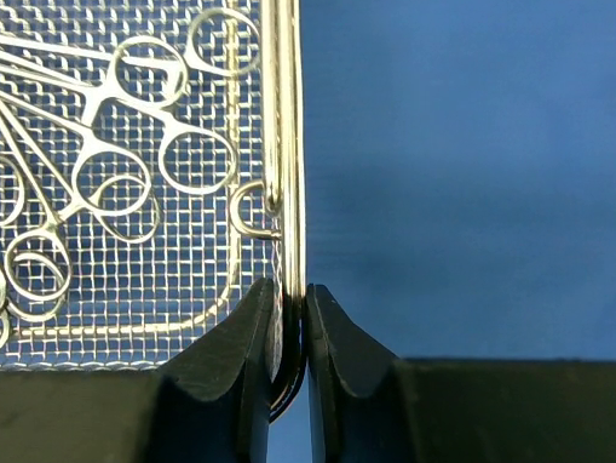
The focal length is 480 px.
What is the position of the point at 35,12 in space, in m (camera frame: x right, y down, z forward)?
(-0.106, -0.085, 0.179)

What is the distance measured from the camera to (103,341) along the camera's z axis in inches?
7.52

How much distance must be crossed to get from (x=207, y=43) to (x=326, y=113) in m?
0.067

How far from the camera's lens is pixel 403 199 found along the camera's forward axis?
0.750 ft

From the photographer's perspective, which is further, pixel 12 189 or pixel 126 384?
pixel 12 189

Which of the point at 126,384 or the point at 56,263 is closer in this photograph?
the point at 126,384

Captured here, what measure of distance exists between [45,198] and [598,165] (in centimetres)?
24.5

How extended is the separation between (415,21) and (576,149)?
97 mm

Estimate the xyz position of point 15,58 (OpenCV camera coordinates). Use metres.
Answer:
(-0.114, -0.067, 0.180)

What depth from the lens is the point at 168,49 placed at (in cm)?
18.3

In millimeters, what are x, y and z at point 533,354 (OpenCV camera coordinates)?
(108, 59, 231)

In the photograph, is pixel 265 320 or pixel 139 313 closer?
pixel 265 320

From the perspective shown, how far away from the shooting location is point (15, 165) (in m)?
0.182

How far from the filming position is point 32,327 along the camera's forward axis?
191mm

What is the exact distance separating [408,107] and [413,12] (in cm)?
4.5

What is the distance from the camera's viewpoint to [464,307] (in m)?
0.230

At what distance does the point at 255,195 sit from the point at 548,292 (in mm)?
148

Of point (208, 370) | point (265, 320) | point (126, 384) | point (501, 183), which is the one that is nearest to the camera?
point (126, 384)

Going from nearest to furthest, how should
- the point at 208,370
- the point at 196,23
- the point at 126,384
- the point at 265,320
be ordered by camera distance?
the point at 126,384 < the point at 208,370 < the point at 265,320 < the point at 196,23

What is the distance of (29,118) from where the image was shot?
0.182 meters

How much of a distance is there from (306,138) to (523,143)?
10.2 cm

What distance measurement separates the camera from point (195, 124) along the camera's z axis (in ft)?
0.612

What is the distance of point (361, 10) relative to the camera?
22.4 cm
